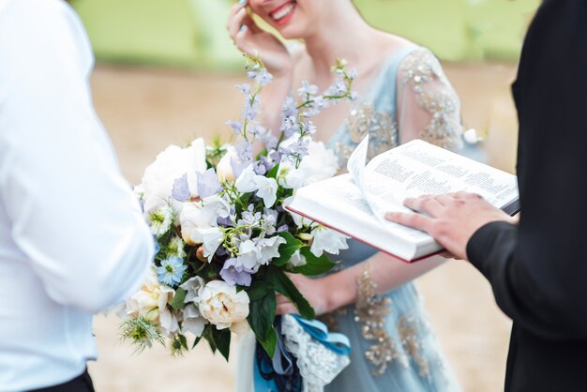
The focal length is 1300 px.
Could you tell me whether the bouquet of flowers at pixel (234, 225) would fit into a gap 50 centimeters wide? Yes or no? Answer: Yes
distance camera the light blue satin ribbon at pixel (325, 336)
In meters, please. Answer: Depth: 2.261 meters.
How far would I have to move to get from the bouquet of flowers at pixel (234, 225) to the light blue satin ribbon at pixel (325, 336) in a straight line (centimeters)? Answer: The distance is about 33.1 centimeters.
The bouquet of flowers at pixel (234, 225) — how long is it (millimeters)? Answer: Around 536 millimeters, longest side.
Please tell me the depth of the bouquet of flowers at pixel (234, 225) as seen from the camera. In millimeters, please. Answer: Roughly 2040 millimeters from the viewpoint.
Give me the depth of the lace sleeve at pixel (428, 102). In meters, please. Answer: It's roughly 2.369 meters from the lens.
